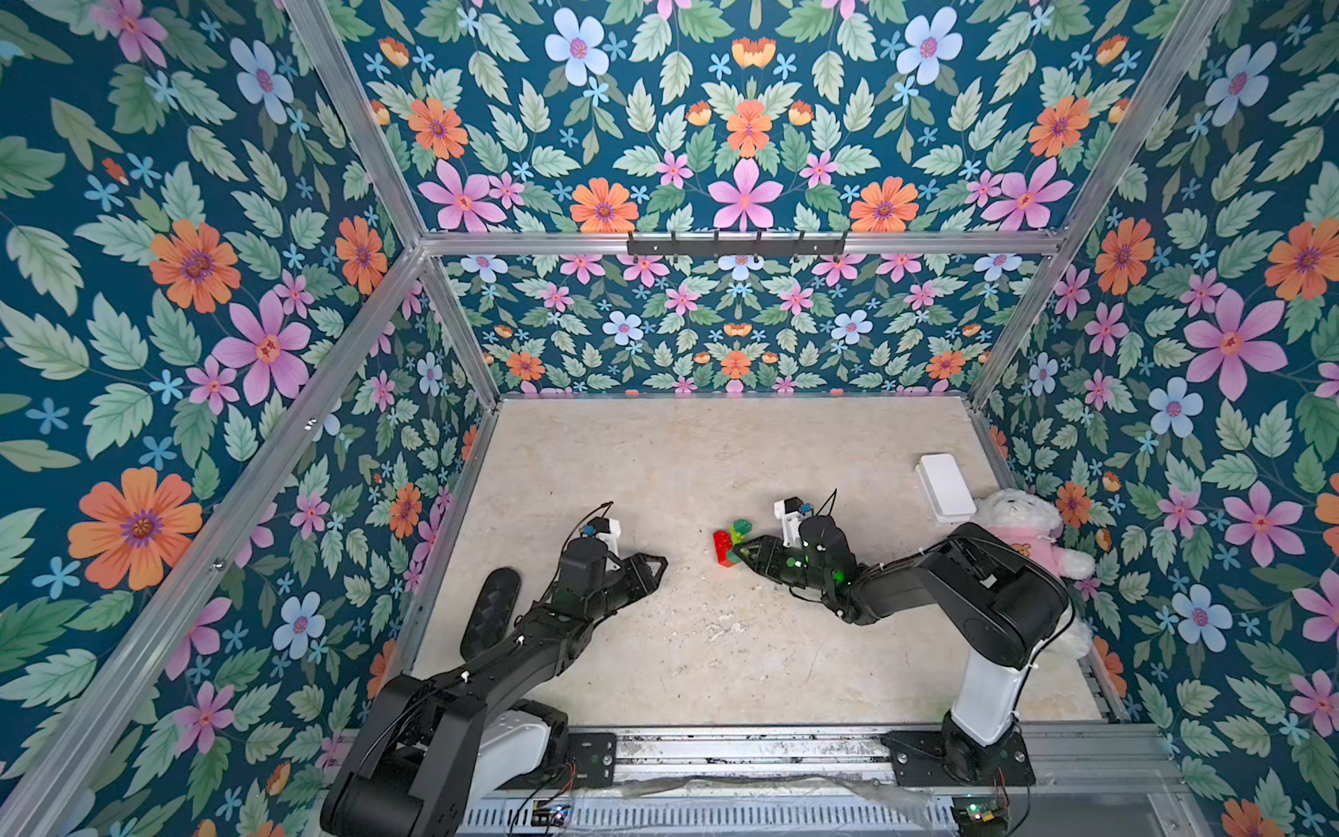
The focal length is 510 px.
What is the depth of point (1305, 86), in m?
0.58
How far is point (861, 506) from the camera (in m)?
1.04
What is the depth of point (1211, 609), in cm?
70.5
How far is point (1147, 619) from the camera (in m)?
0.80
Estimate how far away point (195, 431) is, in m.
0.56
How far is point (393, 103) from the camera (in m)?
0.78
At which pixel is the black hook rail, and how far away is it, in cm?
(715, 246), 94.5 cm
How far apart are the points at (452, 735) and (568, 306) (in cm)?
84.1
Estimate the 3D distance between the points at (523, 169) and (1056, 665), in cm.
121.0
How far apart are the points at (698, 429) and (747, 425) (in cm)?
11.3
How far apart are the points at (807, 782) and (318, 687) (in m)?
0.72
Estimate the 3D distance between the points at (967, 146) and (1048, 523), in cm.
66.5
